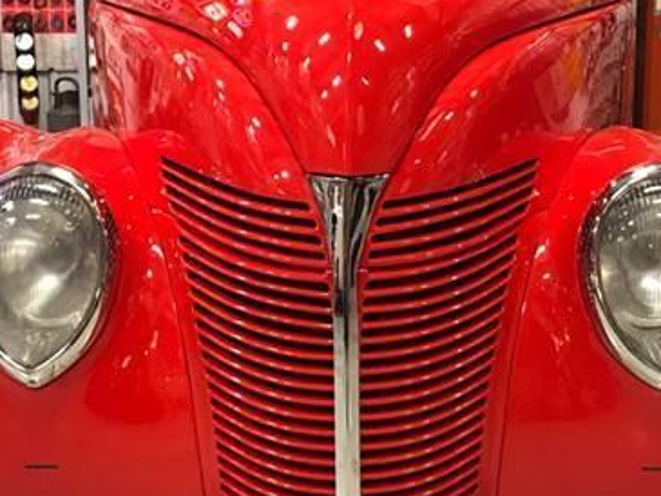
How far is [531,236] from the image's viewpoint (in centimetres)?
165

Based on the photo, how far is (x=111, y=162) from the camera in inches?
69.3

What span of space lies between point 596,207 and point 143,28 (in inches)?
32.5

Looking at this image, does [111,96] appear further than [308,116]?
Yes

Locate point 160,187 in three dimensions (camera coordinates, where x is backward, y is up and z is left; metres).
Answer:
(-1.72, 0.09, 0.25)

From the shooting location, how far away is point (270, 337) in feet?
5.21

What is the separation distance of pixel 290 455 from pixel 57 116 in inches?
269

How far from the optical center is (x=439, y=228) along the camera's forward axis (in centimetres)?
159

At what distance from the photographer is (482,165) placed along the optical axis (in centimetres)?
162

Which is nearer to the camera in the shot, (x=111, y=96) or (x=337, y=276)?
(x=337, y=276)

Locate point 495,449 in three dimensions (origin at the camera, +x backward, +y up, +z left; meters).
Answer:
(-1.63, -0.29, -0.23)

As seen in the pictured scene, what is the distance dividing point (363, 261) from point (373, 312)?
73mm

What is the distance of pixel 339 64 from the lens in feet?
5.12

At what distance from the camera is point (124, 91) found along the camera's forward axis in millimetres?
2013

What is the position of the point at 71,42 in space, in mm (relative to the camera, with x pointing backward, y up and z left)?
(-8029, 1427, 1795)

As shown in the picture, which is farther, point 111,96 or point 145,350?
point 111,96

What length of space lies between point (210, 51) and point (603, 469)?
33.1 inches

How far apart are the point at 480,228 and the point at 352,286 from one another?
22cm

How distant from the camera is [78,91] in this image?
7985mm

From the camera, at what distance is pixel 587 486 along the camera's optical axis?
1647 millimetres

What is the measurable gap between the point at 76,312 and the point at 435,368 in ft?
1.67
